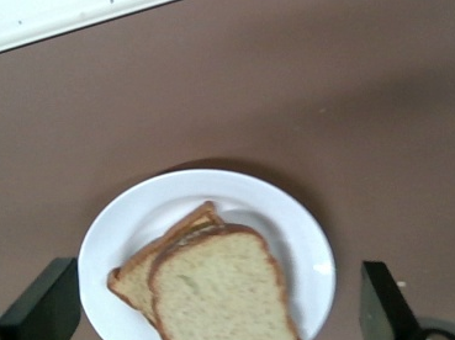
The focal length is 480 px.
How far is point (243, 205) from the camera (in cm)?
41.0
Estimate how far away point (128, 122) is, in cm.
41.1
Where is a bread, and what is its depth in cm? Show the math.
Location: (216, 282)
Opposite edges: (158, 326), (284, 281)
Size in pixels = sqrt((284 - 158)^2 + (326 - 281)^2) = 134 px
Actual size: about 10.8 cm
Depth = focal length * actual size / size in pixels = 480 * 10.8 / 134 = 38.7 cm
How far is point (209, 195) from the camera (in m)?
0.405
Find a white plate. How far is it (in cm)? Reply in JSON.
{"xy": [149, 207], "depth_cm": 40.7}
